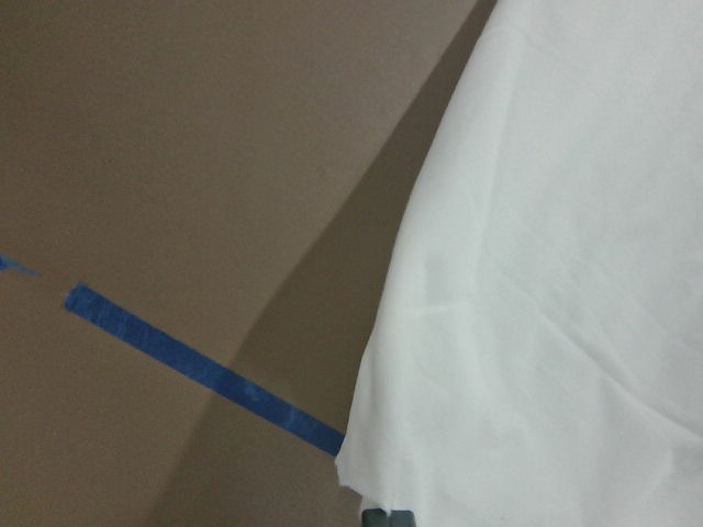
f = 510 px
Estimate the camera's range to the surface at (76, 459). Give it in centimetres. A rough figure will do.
18 centimetres
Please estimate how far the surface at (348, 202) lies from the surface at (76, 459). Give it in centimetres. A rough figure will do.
14 centimetres
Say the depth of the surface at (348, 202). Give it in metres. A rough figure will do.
0.22 metres
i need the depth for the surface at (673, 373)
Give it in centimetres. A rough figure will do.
28 centimetres
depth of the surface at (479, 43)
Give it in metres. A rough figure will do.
0.24 metres
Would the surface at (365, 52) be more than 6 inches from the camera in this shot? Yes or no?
Yes
